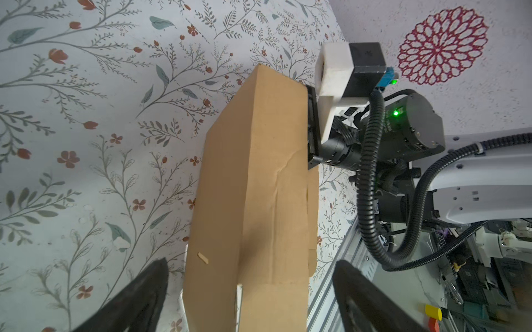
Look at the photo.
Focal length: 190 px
1. How far must I push the gripper forward so the fingertips line up with the cardboard at (250, 238)? No need to be exact.
Approx. 2 cm
